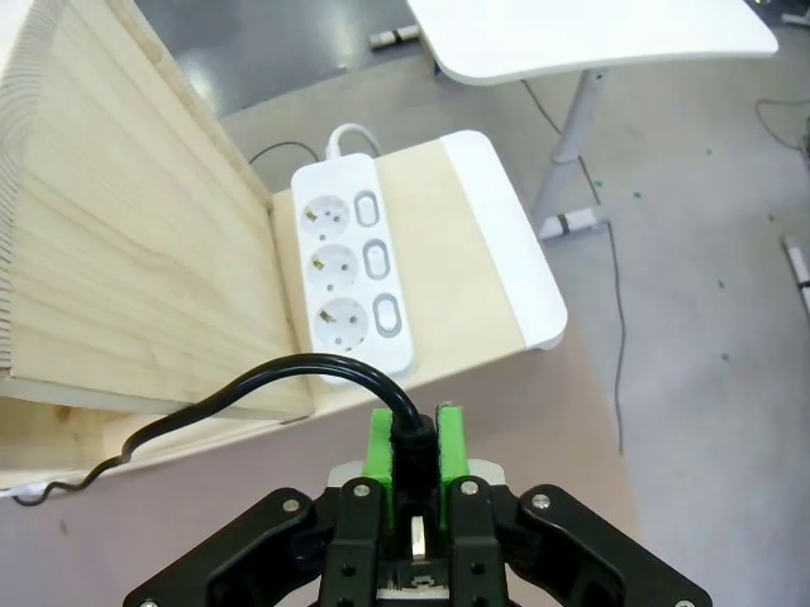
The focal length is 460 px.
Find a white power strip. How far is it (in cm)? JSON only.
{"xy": [352, 290], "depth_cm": 31.9}
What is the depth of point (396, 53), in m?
1.66
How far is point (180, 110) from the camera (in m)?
0.23
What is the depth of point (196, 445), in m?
0.33
